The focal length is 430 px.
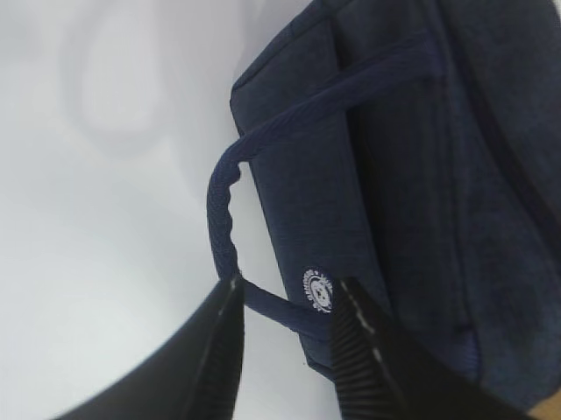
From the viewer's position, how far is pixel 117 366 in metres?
0.33

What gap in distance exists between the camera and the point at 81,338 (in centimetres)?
32.2

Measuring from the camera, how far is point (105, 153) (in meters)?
0.32

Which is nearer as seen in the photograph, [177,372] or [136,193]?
[177,372]

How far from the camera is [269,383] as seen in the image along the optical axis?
35.7cm

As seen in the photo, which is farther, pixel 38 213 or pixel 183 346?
pixel 38 213

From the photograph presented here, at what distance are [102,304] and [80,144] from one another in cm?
12.0

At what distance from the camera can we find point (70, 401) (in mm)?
323

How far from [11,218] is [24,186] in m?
0.02

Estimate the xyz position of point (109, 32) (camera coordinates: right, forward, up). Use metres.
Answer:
(-0.124, 0.316, 0.118)

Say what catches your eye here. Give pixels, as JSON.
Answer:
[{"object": "round white logo", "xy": [317, 290]}]

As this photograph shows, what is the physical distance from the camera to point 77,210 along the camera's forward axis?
31.7 centimetres

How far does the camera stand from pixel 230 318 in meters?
0.09

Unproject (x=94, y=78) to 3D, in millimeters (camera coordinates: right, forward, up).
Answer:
(-135, 315, 85)

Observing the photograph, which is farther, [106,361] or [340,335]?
[106,361]

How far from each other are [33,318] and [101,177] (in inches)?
4.42

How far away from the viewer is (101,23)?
31.4 centimetres

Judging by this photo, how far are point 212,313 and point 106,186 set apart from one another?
0.841 feet
